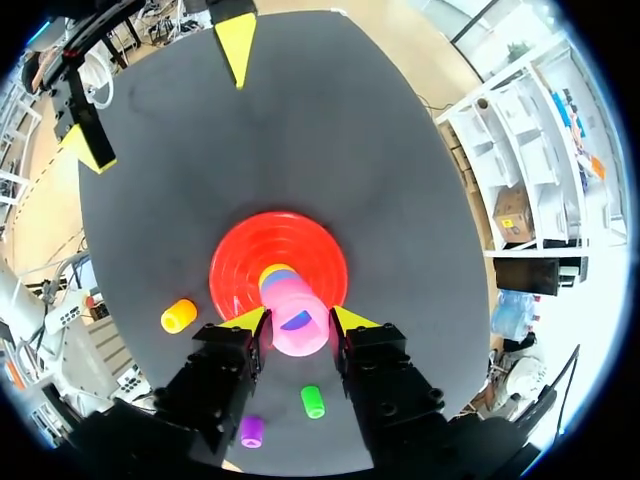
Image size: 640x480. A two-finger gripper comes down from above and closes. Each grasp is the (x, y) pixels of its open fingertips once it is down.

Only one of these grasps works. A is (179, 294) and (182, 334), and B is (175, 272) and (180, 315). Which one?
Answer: A

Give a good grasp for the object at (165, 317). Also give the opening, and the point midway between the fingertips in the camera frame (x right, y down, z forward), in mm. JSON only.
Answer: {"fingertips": [[169, 298], [194, 330]], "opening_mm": 50, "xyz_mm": [-157, 101, 217]}

